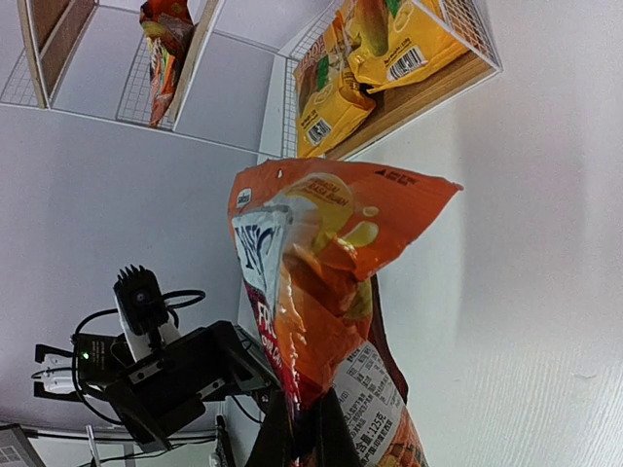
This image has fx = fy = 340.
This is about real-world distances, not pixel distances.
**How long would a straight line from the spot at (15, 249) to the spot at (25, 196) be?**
11.8 centimeters

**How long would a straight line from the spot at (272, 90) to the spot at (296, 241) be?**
79.4 centimeters

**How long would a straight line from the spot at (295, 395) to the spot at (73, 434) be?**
85.2 centimeters

